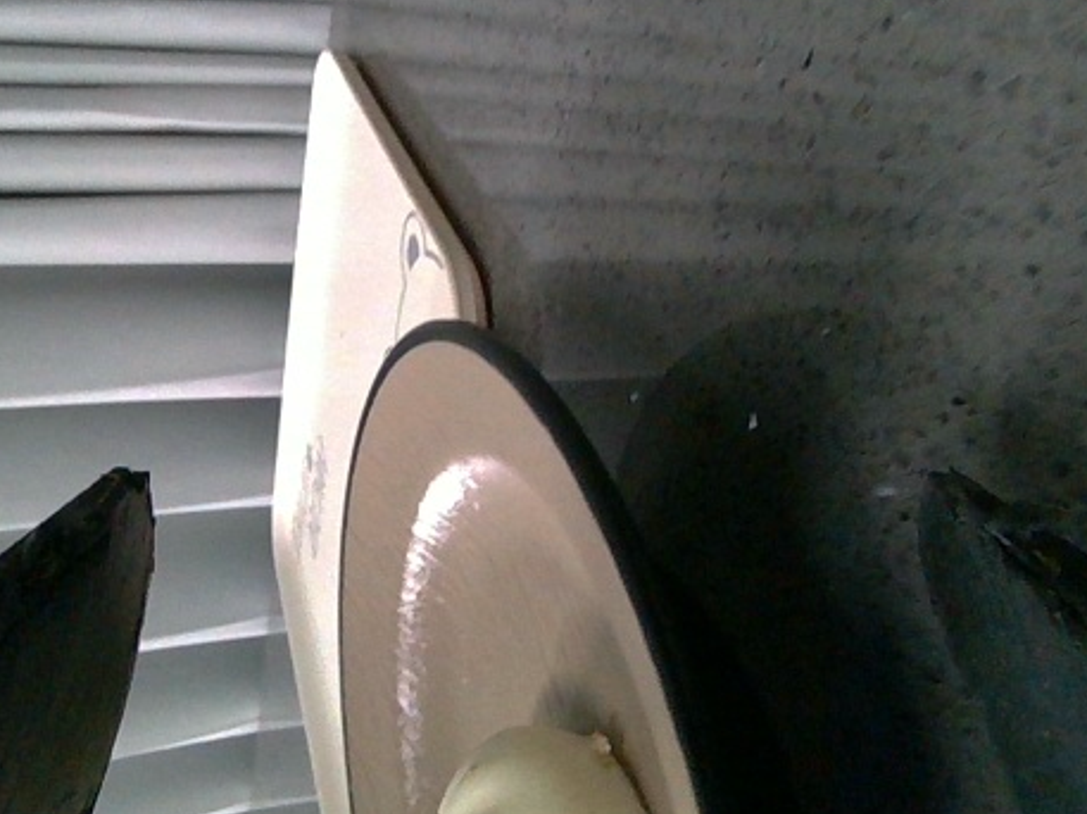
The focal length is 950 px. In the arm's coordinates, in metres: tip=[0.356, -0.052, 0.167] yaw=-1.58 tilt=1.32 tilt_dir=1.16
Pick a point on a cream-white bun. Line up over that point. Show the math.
Cream-white bun: pixel (538, 784)
Spot straight below the gripper: (1072, 449)
Error right in the picture ≈ -0.061 m
Error up in the picture ≈ -0.081 m
Picture right, in the arm's axes = (cos(yaw), sin(yaw)) = (cos(-1.58), sin(-1.58)) = (-0.009, -1.000)
Picture up, in the arm's axes = (-sin(yaw), cos(yaw)) = (1.000, -0.009)
Move = error right · picture right + error up · picture up = -0.061 · (-0.009, -1.000) + (-0.081) · (1.000, -0.009) = (-0.080, 0.062) m
Goal = tip + move = (0.356, -0.052) + (-0.080, 0.062) = (0.276, 0.010) m
Length of the move = √((-0.080)² + 0.062²) = 0.101 m
Lined up before the move (within 0.02 m)? 0.101 ≥ 0.02, so no
